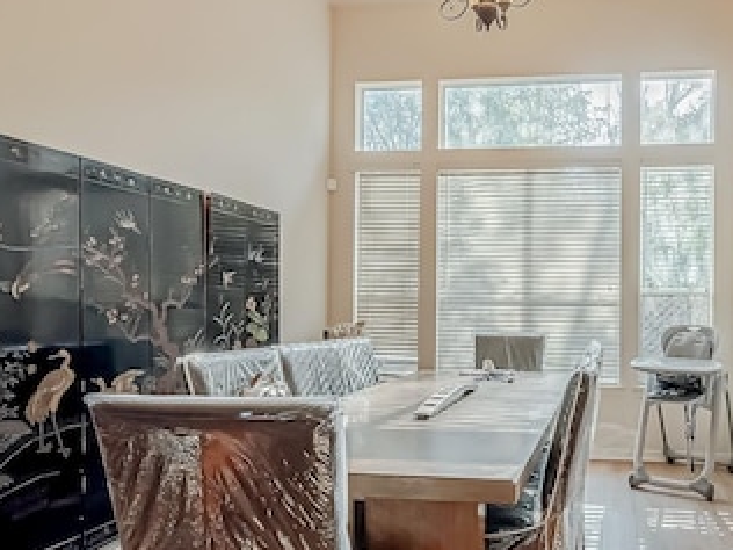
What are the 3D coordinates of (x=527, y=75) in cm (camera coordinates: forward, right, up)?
(564, 134, 162)

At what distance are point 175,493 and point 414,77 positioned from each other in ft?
16.5

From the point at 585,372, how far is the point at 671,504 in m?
2.35

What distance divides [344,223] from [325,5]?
1.84 metres

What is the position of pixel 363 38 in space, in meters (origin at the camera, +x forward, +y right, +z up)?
(6.18, 0.02, 2.02)

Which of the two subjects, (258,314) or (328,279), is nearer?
(258,314)

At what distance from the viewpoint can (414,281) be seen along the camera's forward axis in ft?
19.5

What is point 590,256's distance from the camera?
545cm

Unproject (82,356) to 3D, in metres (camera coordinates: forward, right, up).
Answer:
(3.32, -1.24, -0.38)

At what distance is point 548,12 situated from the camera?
5635mm

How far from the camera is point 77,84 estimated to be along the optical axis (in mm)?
3454

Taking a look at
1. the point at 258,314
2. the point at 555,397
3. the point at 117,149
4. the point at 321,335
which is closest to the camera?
the point at 555,397

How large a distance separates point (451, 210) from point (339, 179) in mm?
1014

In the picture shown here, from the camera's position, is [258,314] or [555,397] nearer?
[555,397]

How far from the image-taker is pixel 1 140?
9.76 ft

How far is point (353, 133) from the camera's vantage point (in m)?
6.15

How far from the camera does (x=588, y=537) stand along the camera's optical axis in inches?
135

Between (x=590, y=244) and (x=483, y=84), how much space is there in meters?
1.62

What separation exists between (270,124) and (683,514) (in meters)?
3.79

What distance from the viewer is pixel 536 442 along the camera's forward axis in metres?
2.14

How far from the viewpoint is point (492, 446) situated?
6.76 ft

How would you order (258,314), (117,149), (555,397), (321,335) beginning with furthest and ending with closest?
(321,335)
(258,314)
(117,149)
(555,397)

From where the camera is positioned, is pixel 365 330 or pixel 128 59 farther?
pixel 365 330
